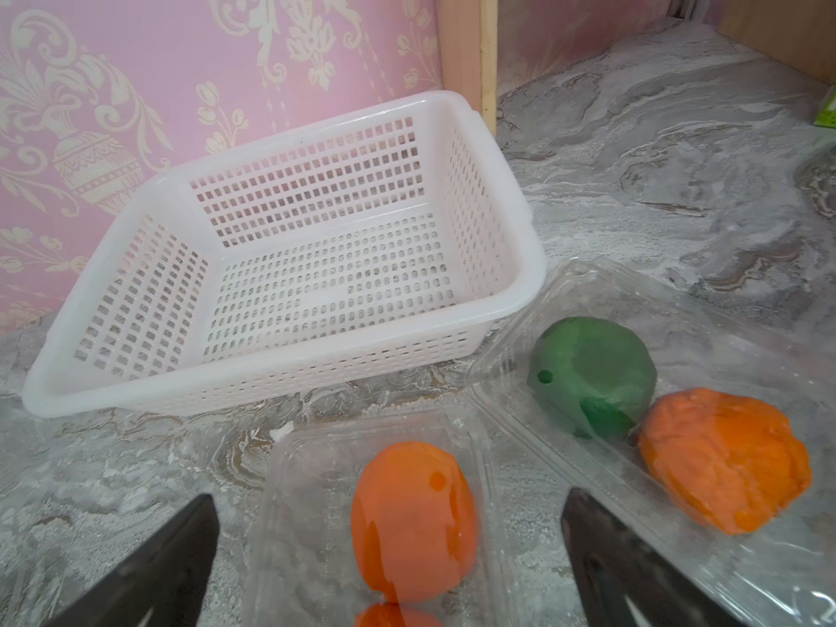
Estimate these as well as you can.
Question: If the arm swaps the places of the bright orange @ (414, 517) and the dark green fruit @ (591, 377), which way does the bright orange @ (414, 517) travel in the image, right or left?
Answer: right

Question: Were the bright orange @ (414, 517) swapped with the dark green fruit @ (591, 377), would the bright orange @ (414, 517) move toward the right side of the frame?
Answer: yes

